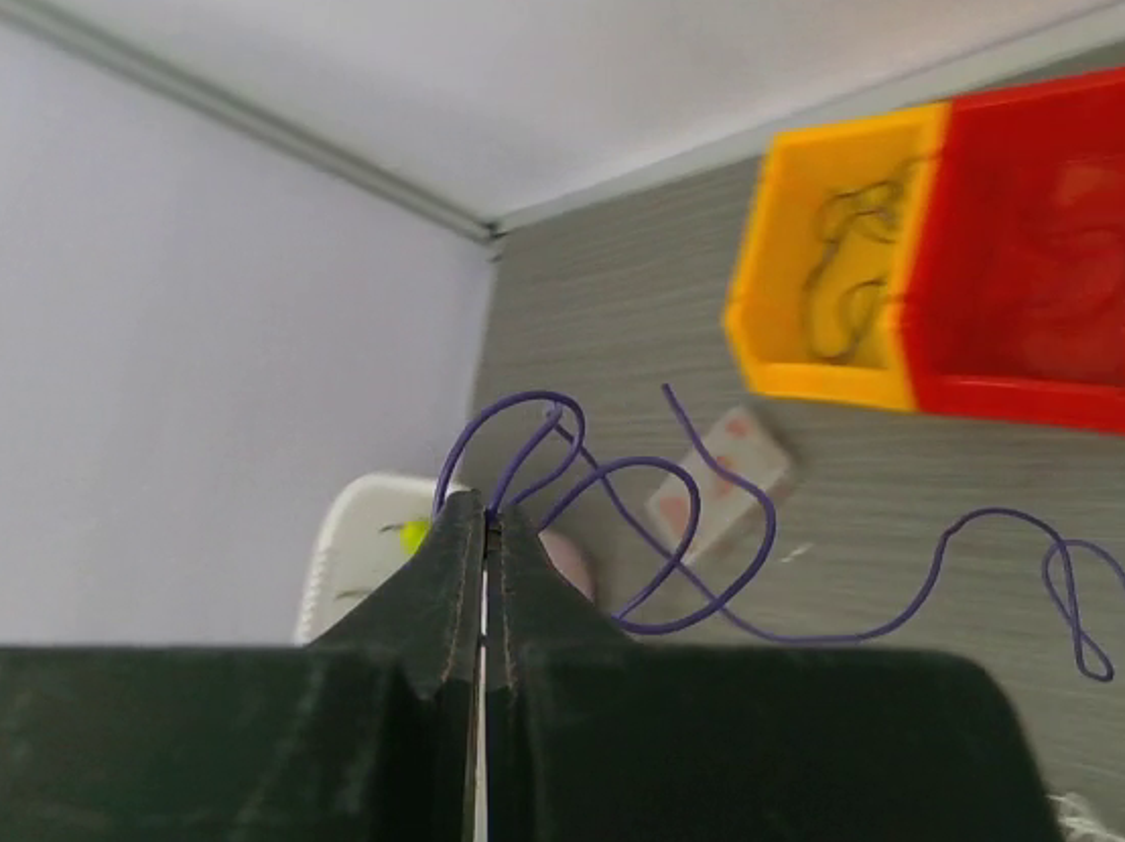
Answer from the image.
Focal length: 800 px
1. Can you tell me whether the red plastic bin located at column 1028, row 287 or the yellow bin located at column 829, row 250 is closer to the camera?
red plastic bin
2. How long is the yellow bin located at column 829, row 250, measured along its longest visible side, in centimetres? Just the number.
18.2
